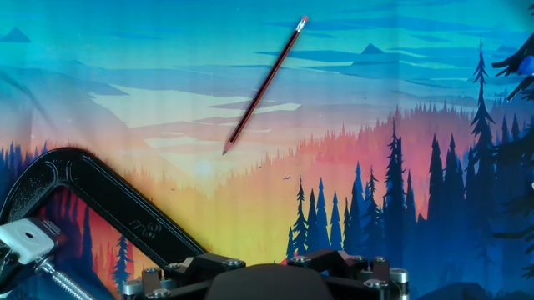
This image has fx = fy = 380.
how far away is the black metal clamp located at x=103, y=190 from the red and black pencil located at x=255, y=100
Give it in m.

0.201 m.

